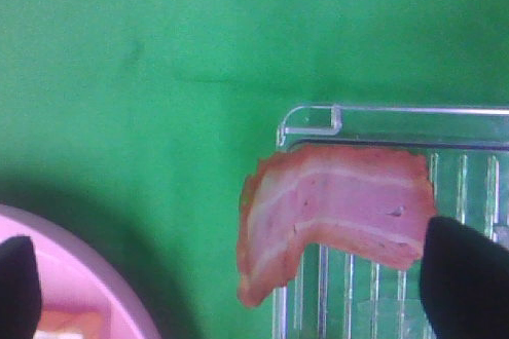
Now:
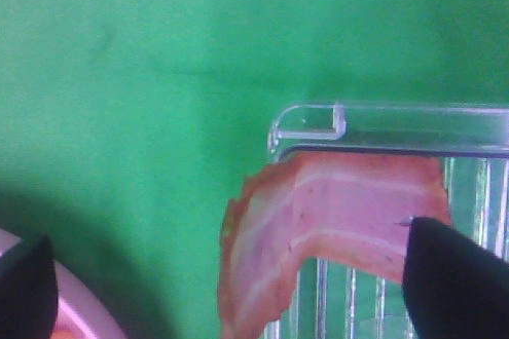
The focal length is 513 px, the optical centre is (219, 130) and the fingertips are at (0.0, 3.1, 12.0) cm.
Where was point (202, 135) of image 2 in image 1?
[219, 135]
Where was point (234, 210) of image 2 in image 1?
[251, 183]
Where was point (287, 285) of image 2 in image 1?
[292, 260]
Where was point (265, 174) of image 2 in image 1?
[275, 158]
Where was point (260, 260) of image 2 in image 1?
[271, 232]
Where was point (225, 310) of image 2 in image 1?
[243, 265]
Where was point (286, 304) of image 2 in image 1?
[292, 275]
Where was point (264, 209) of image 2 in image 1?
[274, 188]
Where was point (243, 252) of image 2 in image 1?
[257, 220]
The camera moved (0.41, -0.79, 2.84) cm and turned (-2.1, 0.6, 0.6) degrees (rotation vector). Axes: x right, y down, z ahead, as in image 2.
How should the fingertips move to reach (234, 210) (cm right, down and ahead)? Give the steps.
Match in image 1: (251, 183)
Lens distortion: small
Corrected for the turn = (251, 183) rotated by (2.1, -0.6, -0.6) degrees = (246, 164)
Shift in y = 164 - 210 = -46 px
Pixels from centre = 164 - 130 = 34 px
Depth = (focal length × move down - pixels from centre × move ahead) / shift = (513 × (-0.79) - 34 × 2.84) / (-46) = (-405.27 - 96.56) / (-46) = -501.83 / (-46) = 10.9 cm
Right of the camera = (x - centre x) × depth / focal length = (234 - 219) × 10.9 / 513 = 0.3 cm
Down from the camera = (y - centre y) × depth / focal length = (210 - 130) × 10.9 / 513 = 1.7 cm
Offset = (right, down, depth) - fingertips = (0.3, 1.7, 10.9) - (0.0, 3.1, 12.0) = (0.3, -1.4, -1.1) cm
Between the fingers? maybe
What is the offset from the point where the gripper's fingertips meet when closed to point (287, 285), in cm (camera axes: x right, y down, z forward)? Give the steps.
Match in image 1: (292, 260)
Lens distortion: small
Corrected for the turn = (292, 260) rotated by (2.1, -0.6, -0.6) degrees = (287, 239)
Shift in y = 239 - 285 = -46 px
Pixels from centre = 239 - 130 = 109 px
Depth = (focal length × move down - pixels from centre × move ahead) / shift = (513 × (-0.79) - 109 × 2.84) / (-46) = (-405.27 - 309.56) / (-46) = -714.83 / (-46) = 15.5 cm
Right of the camera = (x - centre x) × depth / focal length = (287 - 219) × 15.5 / 513 = 2.1 cm
Down from the camera = (y - centre y) × depth / focal length = (285 - 130) × 15.5 / 513 = 4.7 cm
Offset = (right, down, depth) - fingertips = (2.1, 4.7, 15.5) - (0.0, 3.1, 12.0) = (2.1, 1.6, 3.5) cm
Between the fingers? no
